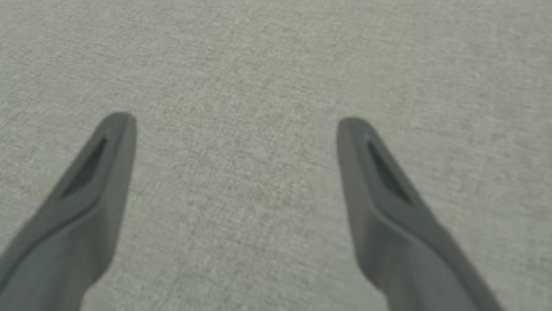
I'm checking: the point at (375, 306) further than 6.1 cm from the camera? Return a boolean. True
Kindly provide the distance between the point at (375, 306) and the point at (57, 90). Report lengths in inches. 6.9 in.
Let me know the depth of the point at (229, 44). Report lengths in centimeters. 25.3 cm.
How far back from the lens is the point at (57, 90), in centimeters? 23.8 cm.
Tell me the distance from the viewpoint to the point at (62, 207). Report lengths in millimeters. 80 mm.
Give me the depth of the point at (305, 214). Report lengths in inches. 6.9 in.
